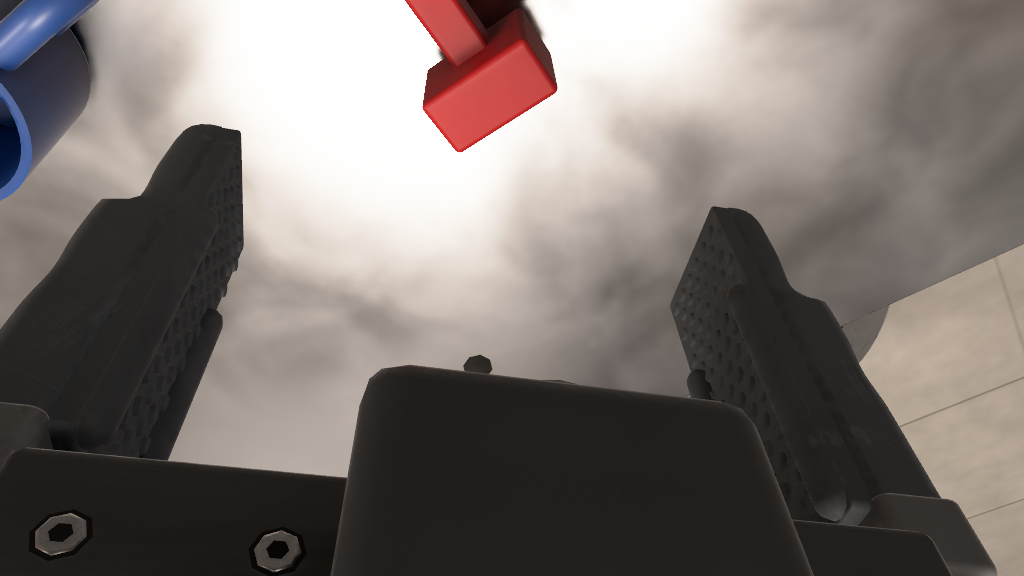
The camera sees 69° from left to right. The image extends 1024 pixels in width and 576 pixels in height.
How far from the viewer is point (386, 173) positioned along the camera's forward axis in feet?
0.974

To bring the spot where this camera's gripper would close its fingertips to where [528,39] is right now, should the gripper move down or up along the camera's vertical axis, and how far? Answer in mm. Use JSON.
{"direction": "up", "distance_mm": 63}

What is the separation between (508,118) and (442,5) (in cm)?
4.0

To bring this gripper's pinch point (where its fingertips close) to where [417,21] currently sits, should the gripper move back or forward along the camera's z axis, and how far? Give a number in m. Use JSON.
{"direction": "forward", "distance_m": 0.103}

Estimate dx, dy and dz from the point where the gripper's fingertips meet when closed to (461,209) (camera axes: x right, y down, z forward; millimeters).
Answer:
(-13, -19, 151)

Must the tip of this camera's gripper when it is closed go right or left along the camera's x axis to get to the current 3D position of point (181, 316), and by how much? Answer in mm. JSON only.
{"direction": "left", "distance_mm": 45}

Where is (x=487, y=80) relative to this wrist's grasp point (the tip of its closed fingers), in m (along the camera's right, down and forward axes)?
(0.000, -0.052, 0.075)

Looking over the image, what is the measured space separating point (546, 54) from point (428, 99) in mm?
43

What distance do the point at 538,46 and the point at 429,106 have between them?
4.1cm

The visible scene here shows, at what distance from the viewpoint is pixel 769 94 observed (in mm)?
282

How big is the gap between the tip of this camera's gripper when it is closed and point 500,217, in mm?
155

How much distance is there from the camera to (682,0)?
0.259 metres

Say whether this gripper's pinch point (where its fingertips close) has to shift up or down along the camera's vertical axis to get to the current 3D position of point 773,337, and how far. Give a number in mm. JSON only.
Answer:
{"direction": "down", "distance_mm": 21}

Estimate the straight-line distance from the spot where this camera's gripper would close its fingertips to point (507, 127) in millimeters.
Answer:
138

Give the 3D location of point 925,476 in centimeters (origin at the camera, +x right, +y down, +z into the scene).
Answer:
(5.8, 2.6, 10.4)

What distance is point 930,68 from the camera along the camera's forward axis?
0.278m

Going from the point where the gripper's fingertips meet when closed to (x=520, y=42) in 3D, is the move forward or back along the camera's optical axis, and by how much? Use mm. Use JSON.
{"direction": "forward", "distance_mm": 68}

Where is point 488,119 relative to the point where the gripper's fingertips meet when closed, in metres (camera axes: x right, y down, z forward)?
(0.000, -0.041, 0.083)

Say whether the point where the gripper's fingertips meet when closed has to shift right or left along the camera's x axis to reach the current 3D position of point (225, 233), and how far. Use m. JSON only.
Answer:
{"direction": "left", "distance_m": 0.046}

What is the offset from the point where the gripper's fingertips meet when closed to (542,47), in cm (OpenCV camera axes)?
(1.8, -6.7, 9.0)
